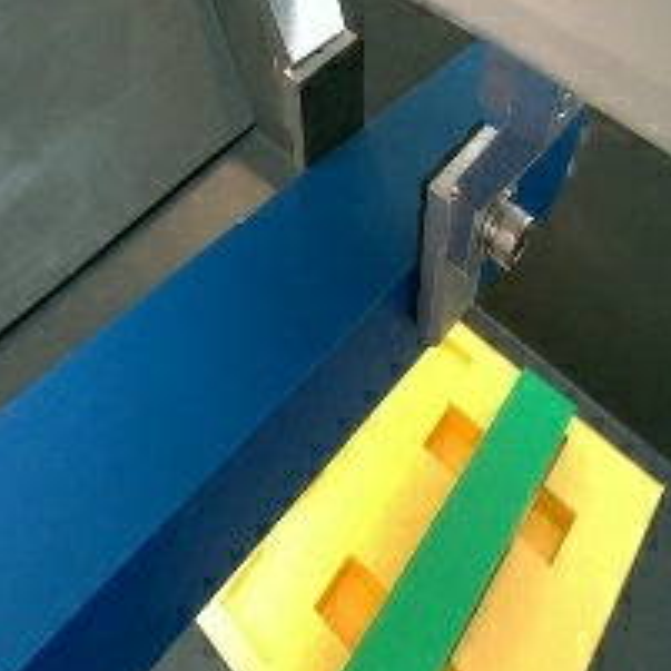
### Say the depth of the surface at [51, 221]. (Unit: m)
0.469 m

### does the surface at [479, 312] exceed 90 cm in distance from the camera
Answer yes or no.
no

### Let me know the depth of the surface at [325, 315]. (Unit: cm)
12.3 cm

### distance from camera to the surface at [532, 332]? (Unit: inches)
16.7 in

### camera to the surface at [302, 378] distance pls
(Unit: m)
0.113 m

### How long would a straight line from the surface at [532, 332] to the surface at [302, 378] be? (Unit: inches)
13.9 in

